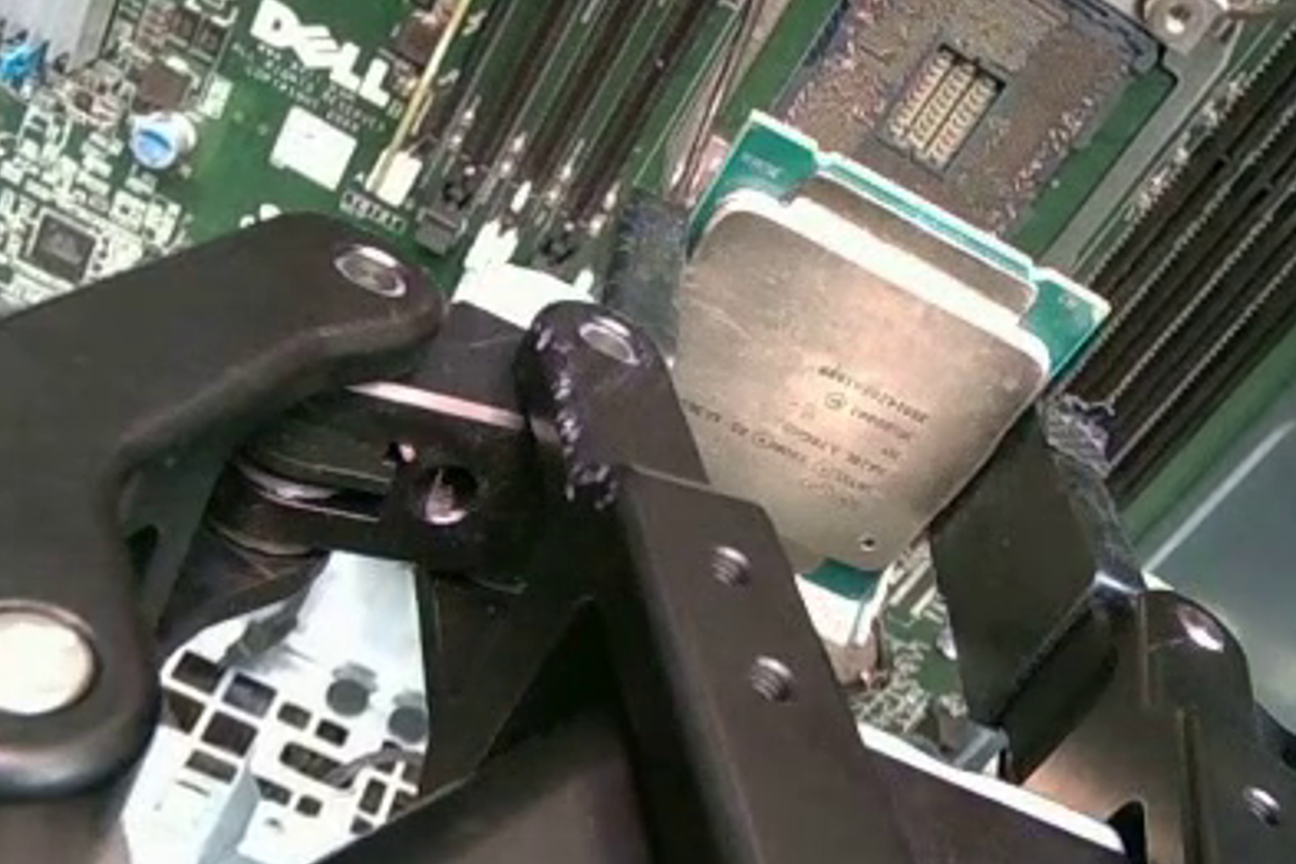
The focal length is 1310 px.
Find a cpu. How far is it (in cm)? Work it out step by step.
Position in the image: (859, 380)
Endpoints: (683, 265), (970, 475)
Span in pixels = √((970 − 683)² + (475 − 265)²) = 356 px
Actual span ≈ 4.2 cm
Distance from the camera = focal length × actual span / span in pixels = 1310 × 4.2 / 356 = 15.5 cm
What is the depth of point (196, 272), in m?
0.10
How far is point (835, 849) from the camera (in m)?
0.07
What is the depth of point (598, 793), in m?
0.08
